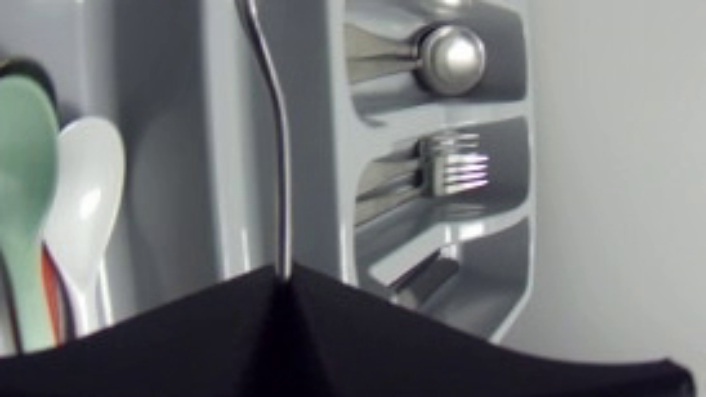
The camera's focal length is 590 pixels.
Distance (the white spoon at (88, 204), the spot at pixel (475, 1)) ... 218 millimeters
lens-to-spot at pixel (516, 76) distance ... 359 millimeters
depth at the white spoon at (88, 204) ... 141 millimeters
the spot at pixel (516, 76)–the pale green spoon at (19, 166) distance ... 309 millimeters
the spot at pixel (691, 99) / the spot at pixel (694, 143) distance ... 47 millimeters
the spot at pixel (691, 99) depth value ... 546 millimeters
